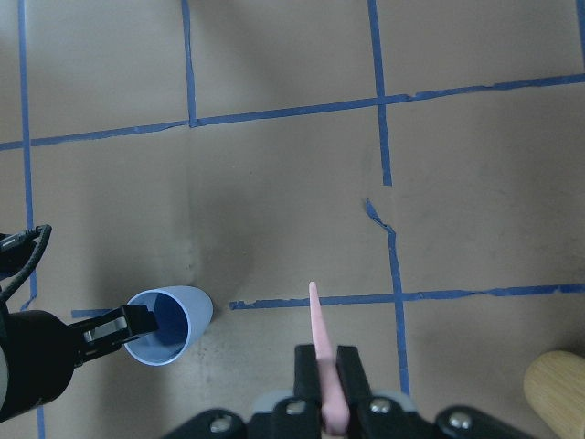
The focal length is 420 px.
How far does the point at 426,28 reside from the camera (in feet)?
1.663

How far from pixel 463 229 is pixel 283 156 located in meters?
0.232

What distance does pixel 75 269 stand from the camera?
1.869 feet

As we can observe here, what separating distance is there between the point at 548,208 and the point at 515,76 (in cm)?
15.8

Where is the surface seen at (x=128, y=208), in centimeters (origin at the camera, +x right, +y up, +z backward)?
(-22.5, 1.0, -56.0)

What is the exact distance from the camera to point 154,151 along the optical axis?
1.827 ft

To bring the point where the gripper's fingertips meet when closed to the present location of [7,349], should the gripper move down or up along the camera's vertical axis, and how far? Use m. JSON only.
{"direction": "down", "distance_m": 0.029}

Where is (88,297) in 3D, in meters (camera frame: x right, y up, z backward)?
(-0.281, -0.109, -0.565)

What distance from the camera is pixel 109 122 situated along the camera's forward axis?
56.8cm

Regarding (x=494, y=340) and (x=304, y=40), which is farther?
(x=304, y=40)

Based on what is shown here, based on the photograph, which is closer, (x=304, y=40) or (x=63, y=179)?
(x=304, y=40)

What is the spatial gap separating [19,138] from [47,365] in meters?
0.413

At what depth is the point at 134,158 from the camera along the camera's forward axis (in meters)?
0.561

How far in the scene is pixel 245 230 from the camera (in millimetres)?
534

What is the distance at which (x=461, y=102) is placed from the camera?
0.498 meters

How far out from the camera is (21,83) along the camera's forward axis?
591mm

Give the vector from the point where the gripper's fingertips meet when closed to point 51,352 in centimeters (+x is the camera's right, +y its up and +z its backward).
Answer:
(-19.3, -4.0, -15.1)

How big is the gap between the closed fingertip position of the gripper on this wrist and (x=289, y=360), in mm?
379

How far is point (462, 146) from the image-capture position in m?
0.496

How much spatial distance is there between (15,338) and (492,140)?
498 mm

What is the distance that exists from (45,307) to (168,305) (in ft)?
0.633

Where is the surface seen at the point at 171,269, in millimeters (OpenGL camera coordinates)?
(-164, -68, -548)

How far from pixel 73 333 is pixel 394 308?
338 millimetres

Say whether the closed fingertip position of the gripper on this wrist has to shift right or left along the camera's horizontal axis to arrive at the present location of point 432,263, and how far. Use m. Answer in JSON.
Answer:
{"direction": "right", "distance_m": 0.148}

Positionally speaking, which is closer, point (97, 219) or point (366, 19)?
point (366, 19)
